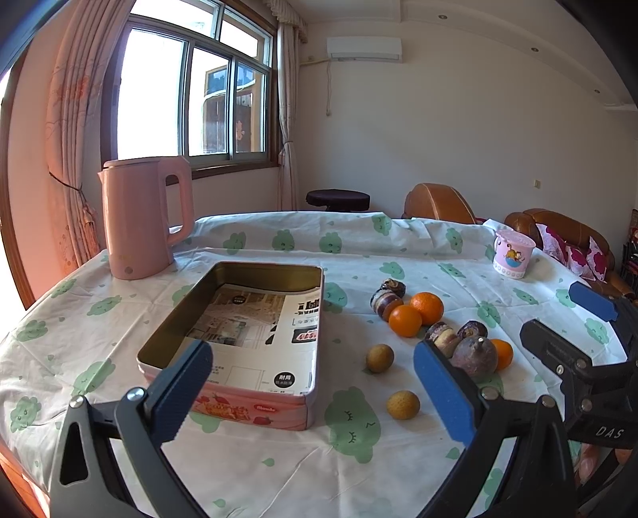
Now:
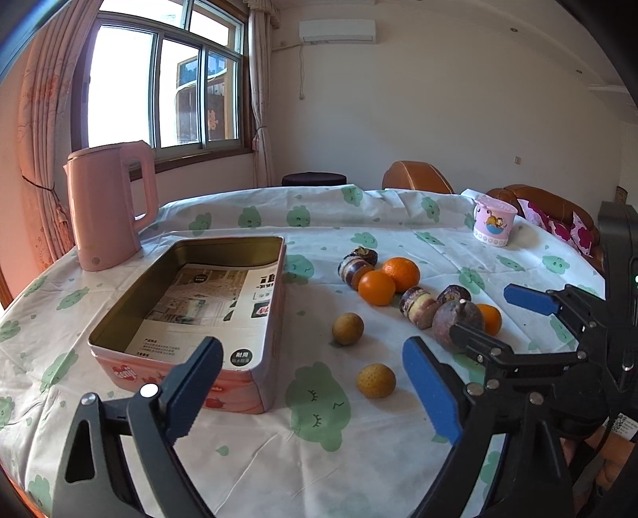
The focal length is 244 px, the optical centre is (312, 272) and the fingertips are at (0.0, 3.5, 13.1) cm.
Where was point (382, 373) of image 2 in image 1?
[409, 399]
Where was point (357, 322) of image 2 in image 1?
[388, 353]
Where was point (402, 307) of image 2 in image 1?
[428, 339]
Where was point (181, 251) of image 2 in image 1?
[220, 272]
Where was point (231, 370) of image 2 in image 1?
[282, 394]
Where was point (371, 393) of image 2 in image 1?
[398, 415]
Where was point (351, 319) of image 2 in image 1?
[384, 351]
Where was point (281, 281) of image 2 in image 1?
[321, 311]
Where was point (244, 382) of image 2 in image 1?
[296, 405]
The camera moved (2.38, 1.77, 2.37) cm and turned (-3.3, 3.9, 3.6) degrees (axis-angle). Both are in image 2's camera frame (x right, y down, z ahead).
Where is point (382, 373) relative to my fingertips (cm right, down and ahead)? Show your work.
Match in image 1: (409, 399)
Lens distortion: too large to triangulate
Depth by eye: about 14.9 cm
Right of the camera: about 4.7 cm
Down from the camera: about 6.7 cm
From the fingertips = (right, down, depth) - fingertips = (4.7, 6.7, 14.9) - (0.0, 3.5, 13.1) = (4.7, 3.2, 1.8) cm
If I closed now, would that point be between the fingertips? no
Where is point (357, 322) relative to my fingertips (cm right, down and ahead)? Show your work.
Match in image 1: (388, 353)
Lens distortion: too large to triangulate
Depth by eye: about 19.8 cm
Right of the camera = (x - centre x) * depth / focal length = (357 - 312) * 19.8 / 244 = 3.7 cm
Down from the camera = (y - centre y) * depth / focal length = (322 - 272) * 19.8 / 244 = 4.1 cm
From the fingertips = (right, down, depth) - fingertips = (3.7, 4.1, 19.8) - (0.0, 3.5, 13.1) = (3.7, 0.6, 6.7) cm
If I closed now, would that point be between the fingertips? no
